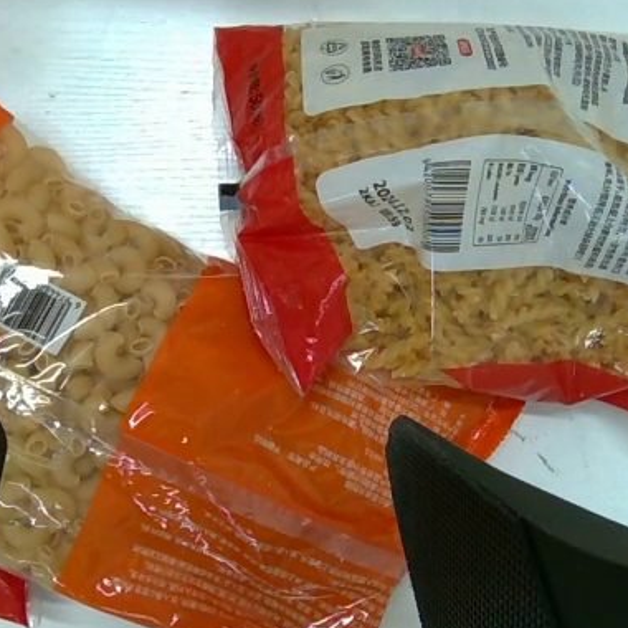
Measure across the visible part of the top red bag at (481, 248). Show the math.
True span ~ 14.1 cm
Edges: (480, 391), (484, 26)
Span in pixels = sqrt((484 - 480)**2 + (391 - 26)**2) = 365 px
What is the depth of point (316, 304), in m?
0.242
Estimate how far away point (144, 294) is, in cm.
26.6
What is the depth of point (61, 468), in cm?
26.1
